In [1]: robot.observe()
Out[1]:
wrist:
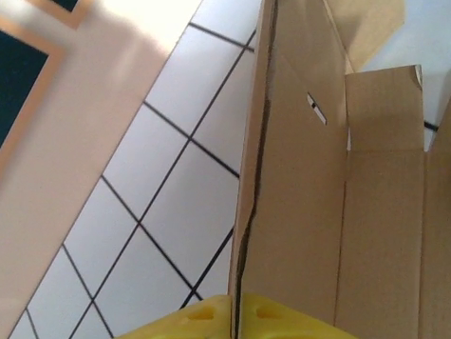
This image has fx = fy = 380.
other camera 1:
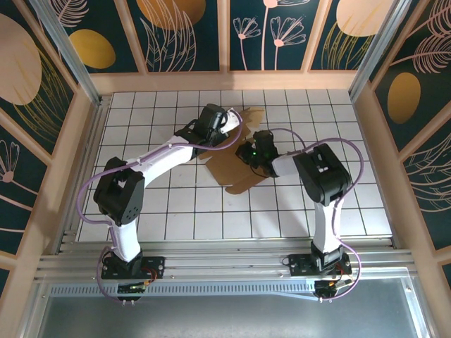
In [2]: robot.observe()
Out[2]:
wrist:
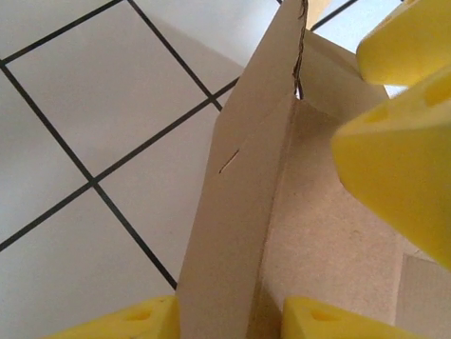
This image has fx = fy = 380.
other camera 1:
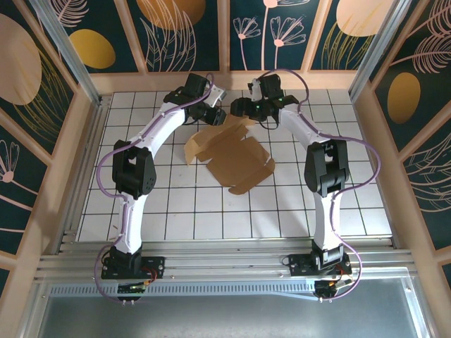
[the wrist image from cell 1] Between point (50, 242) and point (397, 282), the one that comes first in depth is point (397, 282).
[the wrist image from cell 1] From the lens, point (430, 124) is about 9 in away.
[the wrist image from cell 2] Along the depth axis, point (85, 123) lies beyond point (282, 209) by 6 in.
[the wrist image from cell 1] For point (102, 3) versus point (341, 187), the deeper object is point (102, 3).
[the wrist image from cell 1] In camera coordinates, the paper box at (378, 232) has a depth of 9 in.
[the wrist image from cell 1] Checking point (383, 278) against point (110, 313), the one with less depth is point (383, 278).
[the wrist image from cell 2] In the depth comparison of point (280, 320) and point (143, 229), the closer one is point (280, 320).
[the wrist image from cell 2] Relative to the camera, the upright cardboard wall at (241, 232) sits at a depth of 5 in.
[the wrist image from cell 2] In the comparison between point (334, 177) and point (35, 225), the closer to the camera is point (334, 177).
